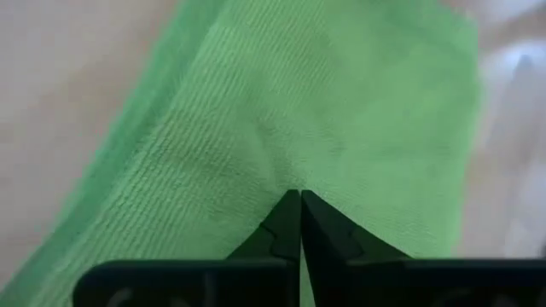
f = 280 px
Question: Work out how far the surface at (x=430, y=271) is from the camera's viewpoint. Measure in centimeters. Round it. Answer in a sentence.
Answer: The depth of the surface at (x=430, y=271) is 4 cm.

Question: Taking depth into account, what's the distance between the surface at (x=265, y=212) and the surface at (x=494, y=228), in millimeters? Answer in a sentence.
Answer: As the crow flies, the surface at (x=265, y=212) to the surface at (x=494, y=228) is 163 mm.

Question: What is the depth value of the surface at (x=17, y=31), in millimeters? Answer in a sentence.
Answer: Relative to the camera, the surface at (x=17, y=31) sits at a depth of 87 mm.

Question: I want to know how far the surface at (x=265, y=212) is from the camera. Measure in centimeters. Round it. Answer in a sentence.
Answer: In this image, the depth of the surface at (x=265, y=212) is roughly 11 cm.

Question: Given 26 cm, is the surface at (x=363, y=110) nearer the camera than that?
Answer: Yes.

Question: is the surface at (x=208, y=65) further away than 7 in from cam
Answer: No.

